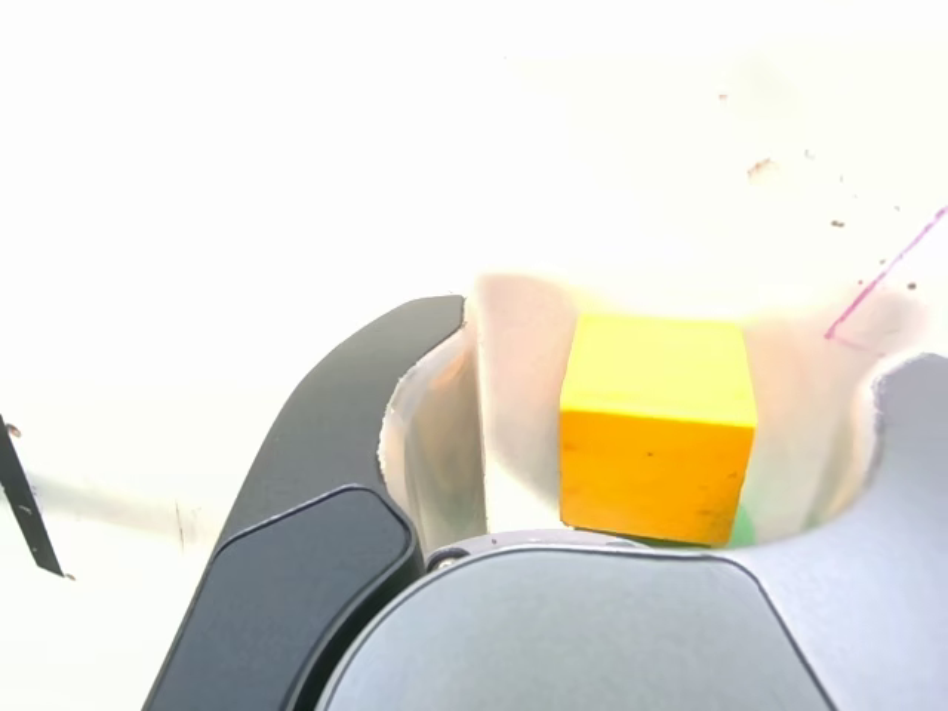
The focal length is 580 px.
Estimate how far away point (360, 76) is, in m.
0.137
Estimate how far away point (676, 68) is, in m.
0.119
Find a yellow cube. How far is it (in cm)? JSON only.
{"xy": [655, 422], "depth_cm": 12.3}
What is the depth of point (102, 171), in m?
0.174
